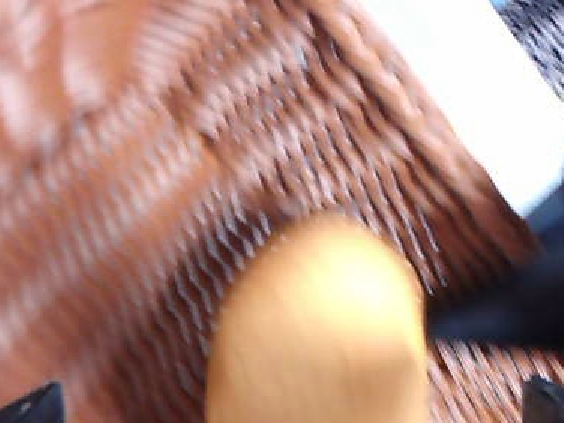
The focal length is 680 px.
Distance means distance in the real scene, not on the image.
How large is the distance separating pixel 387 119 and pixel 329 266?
0.059m

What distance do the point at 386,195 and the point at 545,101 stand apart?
1.618 ft

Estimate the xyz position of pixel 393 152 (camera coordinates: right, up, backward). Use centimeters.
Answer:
(3.8, 2.0, -23.4)

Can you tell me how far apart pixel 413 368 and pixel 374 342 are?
16 mm

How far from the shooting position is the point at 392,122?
0.232 m

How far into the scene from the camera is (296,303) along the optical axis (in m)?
0.203

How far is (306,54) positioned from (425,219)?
70 mm

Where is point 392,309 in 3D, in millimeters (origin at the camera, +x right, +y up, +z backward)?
(33, -30, -203)

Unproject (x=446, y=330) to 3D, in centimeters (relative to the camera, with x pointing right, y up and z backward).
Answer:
(5.4, -3.9, -22.2)

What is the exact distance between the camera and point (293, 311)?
202 millimetres

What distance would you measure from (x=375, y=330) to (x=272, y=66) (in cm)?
10.1

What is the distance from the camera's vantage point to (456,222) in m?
0.228

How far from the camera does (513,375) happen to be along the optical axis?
0.796 feet

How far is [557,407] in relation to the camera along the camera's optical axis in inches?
4.40

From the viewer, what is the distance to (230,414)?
0.205m

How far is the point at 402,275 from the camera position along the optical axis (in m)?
0.217

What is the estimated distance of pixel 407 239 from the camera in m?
0.236
